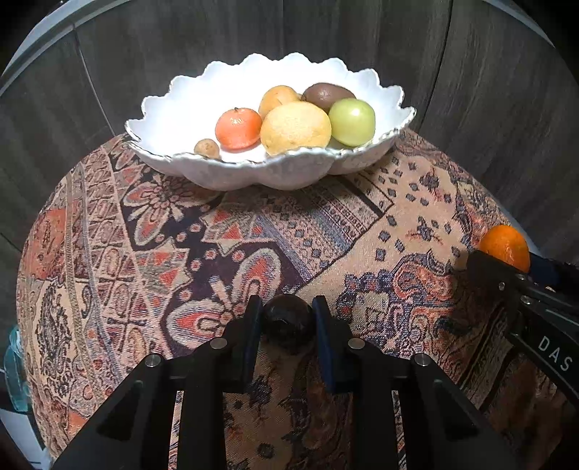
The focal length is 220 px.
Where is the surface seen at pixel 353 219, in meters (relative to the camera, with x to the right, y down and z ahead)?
(0.051, -0.020, 0.166)

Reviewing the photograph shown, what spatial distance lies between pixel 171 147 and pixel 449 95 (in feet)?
1.29

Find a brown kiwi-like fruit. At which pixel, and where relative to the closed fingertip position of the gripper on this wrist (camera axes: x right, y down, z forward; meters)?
(327, 95), offset (0.041, -0.186, 0.054)

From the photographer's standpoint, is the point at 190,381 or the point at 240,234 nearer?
the point at 190,381

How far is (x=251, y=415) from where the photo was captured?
0.10m

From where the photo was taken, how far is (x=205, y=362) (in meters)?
0.06

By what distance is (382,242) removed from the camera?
0.15m

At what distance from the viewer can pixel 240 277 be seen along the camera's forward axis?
145 millimetres

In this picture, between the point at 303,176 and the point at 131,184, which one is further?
the point at 131,184

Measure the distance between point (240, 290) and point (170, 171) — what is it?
0.338ft

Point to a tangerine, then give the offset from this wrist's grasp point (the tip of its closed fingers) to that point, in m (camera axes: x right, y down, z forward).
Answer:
(238,128), offset (-0.044, -0.142, 0.052)

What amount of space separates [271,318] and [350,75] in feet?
0.99

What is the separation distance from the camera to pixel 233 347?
7.7cm

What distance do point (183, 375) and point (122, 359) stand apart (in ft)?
0.32

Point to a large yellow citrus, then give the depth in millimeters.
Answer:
(295,127), 151 millimeters

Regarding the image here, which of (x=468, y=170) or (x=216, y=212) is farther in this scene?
(x=468, y=170)

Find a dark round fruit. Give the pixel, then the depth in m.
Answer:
(287, 322), 0.100 m

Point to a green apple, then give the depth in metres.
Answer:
(351, 122), 0.165 metres

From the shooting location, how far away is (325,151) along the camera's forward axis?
0.352 ft

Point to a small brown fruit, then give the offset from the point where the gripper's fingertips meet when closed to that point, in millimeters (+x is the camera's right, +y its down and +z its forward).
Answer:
(207, 148), offset (-70, -120, 44)

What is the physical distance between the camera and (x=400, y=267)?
5.68 inches

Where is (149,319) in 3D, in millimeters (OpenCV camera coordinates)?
(-94, 51, 126)

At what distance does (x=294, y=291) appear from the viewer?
0.14m
